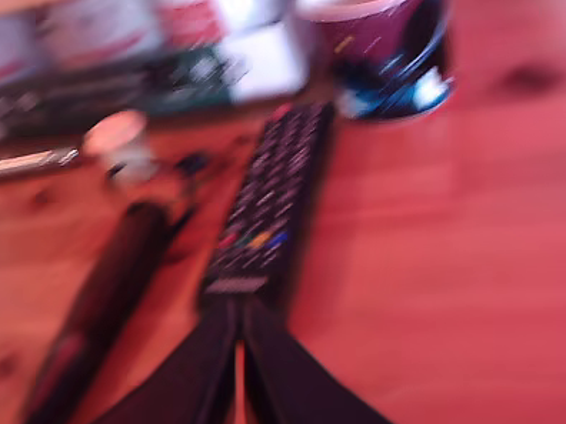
Seen from the camera, which is farther off, the spot at (363, 411) or the spot at (363, 364)?
the spot at (363, 364)
Depth of the spot at (373, 340) from the viewer? A rough figure will do.
11 inches
What's the z-distance of the spot at (119, 136) from the camera? A rough figure will do.
17 inches
How far apart, point to point, are the spot at (290, 134) and the spot at (363, 364)? A rough figure will do.
6 inches
What's the camera depth reading for the spot at (290, 134)? A rough figure will do.
15 inches
Based on this photo, what's the distance between the spot at (119, 136) and the spot at (363, 411)? A rough figure will do.
14 inches
How much distance separates the camera from the spot at (259, 33)? A rough figure will do.
17 inches
